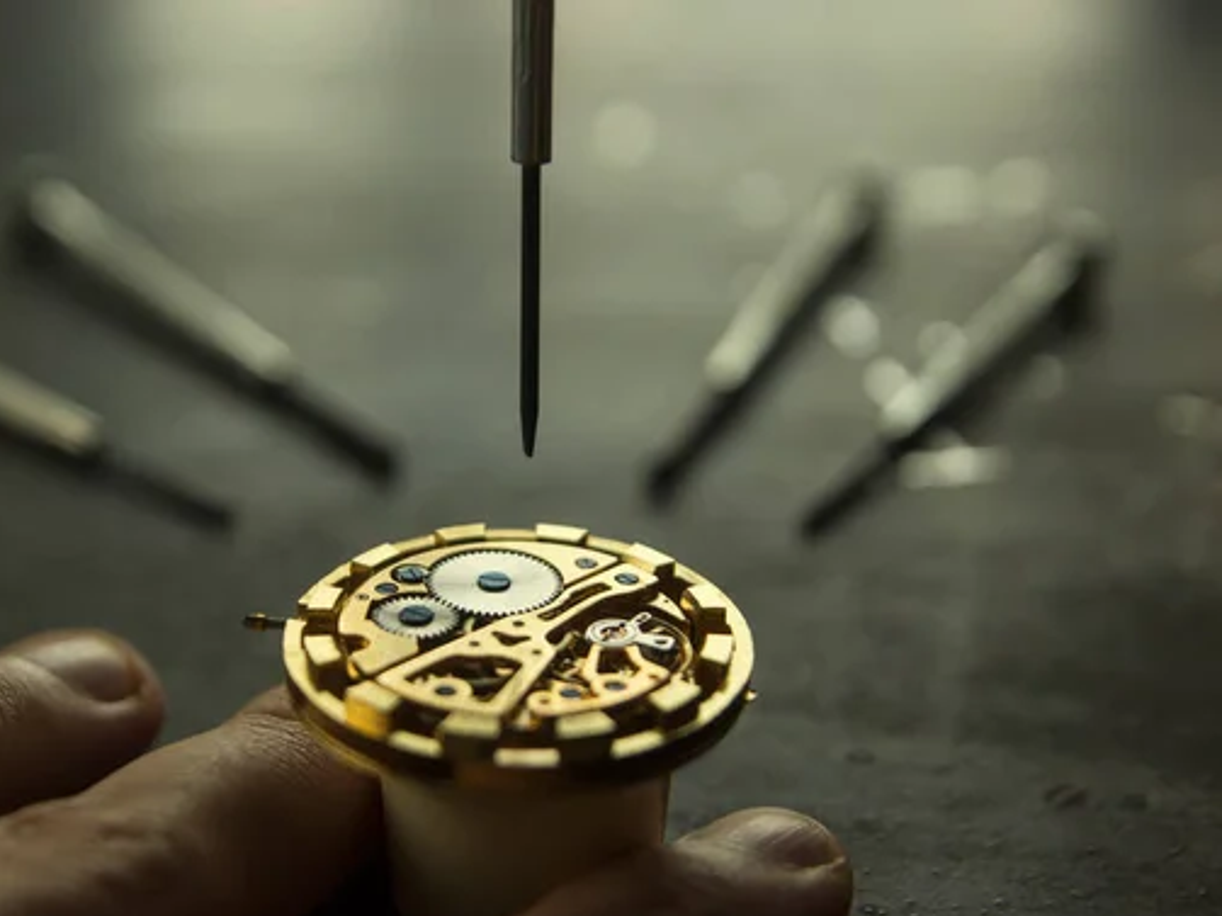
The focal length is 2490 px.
Tell me how long the watch gear at x=494, y=581 is, end to end. Answer in centimetres. No need to be exact. Tell me briefly.

The physical length of the watch gear at x=494, y=581 comes to roughly 1cm.

So how far away from us is the white movement holder base in this picture in centimetres? No need to be exact. Tell me briefly.

The white movement holder base appears at a camera distance of 18cm.

Depth reading at the blurred tool in background at x=193, y=319 in centimetres? No need to be exact. Tell me briefly.

The blurred tool in background at x=193, y=319 appears at a camera distance of 31cm.

Give me the range from the camera to the watch gear at x=494, y=581. Answer in centimetres. No need to be exact. Tell me briefly.

Measured from the camera, the watch gear at x=494, y=581 is 19cm away.

